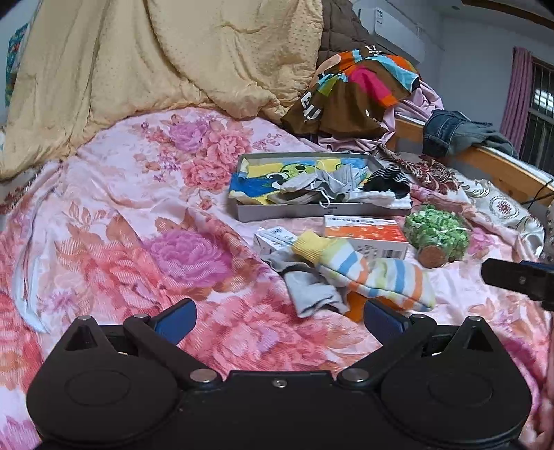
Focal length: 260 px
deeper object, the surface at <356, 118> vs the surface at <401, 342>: The surface at <356, 118>.
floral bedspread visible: True.
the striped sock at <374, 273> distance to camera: 26.5 cm.
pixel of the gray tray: <305, 211>
